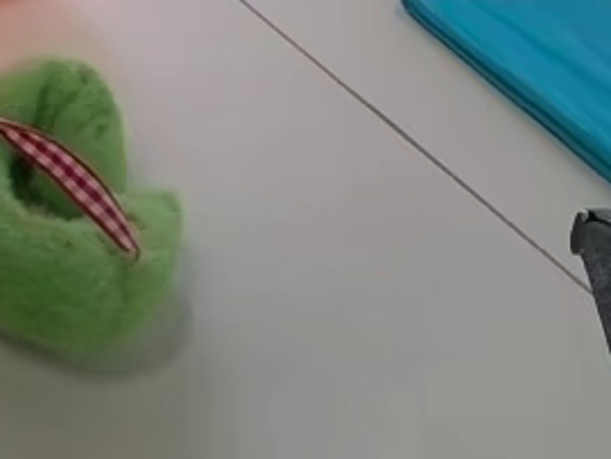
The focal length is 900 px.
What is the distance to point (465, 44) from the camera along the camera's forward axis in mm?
388

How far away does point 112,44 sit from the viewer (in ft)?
0.912

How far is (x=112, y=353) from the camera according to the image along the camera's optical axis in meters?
0.177

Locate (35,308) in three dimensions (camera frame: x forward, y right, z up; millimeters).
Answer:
(168, -52, -15)

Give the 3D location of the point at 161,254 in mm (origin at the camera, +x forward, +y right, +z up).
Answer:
(187, -31, -5)

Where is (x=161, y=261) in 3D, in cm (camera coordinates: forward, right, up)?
(18.6, -3.0, -0.7)

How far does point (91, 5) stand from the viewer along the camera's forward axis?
290 millimetres

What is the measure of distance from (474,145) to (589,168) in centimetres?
5.5

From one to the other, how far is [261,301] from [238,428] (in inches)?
1.57

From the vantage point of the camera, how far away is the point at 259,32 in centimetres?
32.8

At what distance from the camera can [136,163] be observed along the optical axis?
0.763 feet

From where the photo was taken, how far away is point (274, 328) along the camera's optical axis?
0.208 m

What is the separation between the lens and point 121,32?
28.5 cm

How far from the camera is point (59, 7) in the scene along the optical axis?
28.1 centimetres
